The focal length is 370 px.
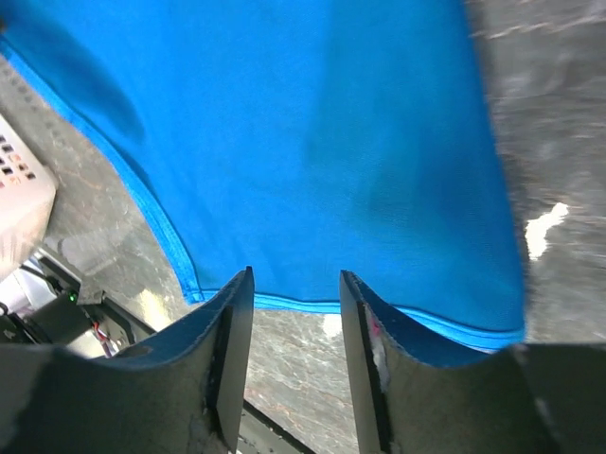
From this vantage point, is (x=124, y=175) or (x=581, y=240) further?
(x=124, y=175)

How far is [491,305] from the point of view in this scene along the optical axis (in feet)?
0.527

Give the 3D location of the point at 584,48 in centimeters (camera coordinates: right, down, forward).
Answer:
(8.0, -5.1, 10.4)

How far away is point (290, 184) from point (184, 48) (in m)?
0.087

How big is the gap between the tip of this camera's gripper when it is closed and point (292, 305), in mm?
99

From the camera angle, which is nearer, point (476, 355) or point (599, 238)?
point (476, 355)

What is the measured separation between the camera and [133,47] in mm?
205

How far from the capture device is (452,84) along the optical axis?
0.126m

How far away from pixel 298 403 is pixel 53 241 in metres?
0.383

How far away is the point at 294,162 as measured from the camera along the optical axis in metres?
0.183

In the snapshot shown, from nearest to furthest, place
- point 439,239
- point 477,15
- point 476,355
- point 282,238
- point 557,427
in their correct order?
point 557,427
point 476,355
point 477,15
point 439,239
point 282,238

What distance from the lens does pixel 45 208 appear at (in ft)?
1.257

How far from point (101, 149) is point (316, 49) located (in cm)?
18.6

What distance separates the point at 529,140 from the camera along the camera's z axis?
0.123m

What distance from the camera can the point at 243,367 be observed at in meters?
0.119

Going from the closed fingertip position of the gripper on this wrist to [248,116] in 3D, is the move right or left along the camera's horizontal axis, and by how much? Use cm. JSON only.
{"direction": "left", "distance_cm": 2.4}

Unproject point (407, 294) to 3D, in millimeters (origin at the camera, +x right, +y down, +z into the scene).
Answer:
(53, 33, 184)

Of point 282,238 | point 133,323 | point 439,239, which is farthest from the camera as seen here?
point 133,323

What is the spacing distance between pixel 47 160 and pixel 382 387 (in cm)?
39.7

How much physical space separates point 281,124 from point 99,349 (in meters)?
0.555

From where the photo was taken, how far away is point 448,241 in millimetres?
157

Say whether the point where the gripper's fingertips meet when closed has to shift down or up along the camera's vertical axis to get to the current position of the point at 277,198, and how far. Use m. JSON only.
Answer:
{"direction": "up", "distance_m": 0.037}

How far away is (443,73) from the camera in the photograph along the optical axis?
0.126 metres

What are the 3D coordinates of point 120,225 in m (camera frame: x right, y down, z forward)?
(-0.164, -0.002, 0.336)

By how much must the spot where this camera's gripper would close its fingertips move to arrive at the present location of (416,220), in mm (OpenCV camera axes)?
(52, -24, 12)

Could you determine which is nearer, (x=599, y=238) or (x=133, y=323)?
(x=599, y=238)

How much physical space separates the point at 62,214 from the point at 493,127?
43.3cm
